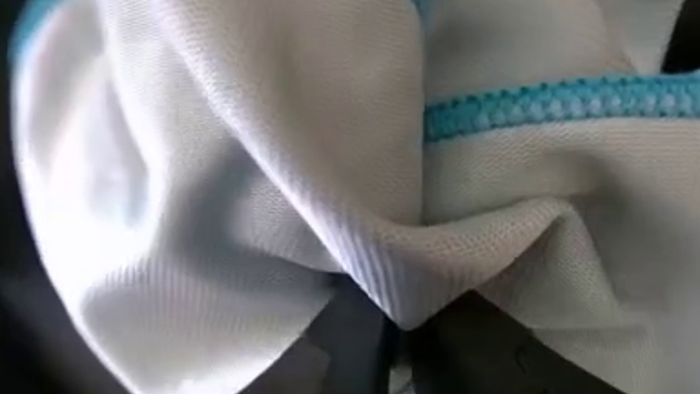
The camera sees pixel (x=474, y=126) at a depth of ten centimetres.
Of pixel (x=682, y=62) and pixel (x=113, y=385), the more distant from the viewpoint is pixel (x=113, y=385).
From pixel (x=666, y=117) to pixel (x=113, y=385) it is twenty centimetres.
The camera sees pixel (x=666, y=117) at a depth of ten centimetres.
